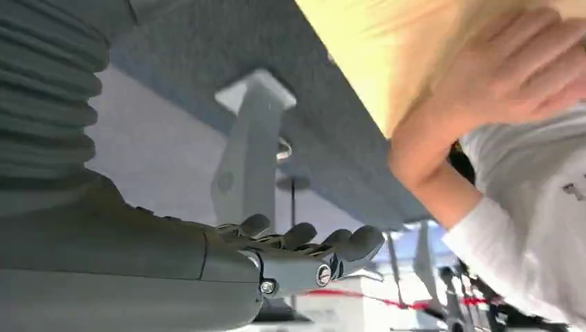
As the crow flies, the surface at (138, 37) to the surface at (369, 214) is 2.68 metres.
Of the surface at (128, 68) and the surface at (369, 214), the one in front from the camera's view is the surface at (128, 68).
In camera coordinates, the surface at (248, 168) has a depth of 1.21 metres.
The surface at (305, 132) is at a depth of 1.83 metres.
The distance between the camera and the surface at (136, 191) comes out to 2.59 metres.
